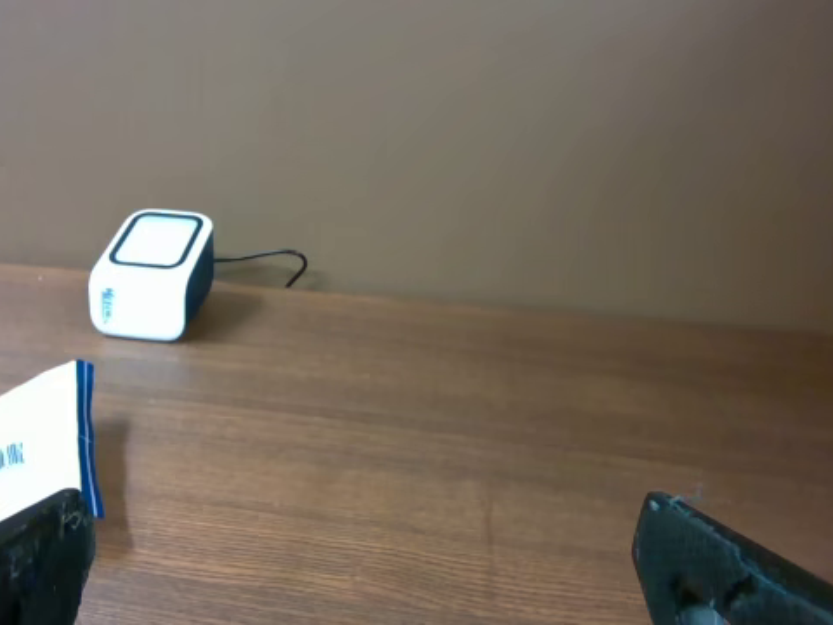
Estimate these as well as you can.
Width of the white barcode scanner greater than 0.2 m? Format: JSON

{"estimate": false}

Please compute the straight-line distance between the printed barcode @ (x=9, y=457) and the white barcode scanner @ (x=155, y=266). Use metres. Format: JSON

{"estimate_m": 0.233}

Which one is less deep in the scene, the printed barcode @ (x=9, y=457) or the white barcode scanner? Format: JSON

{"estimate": "printed barcode"}

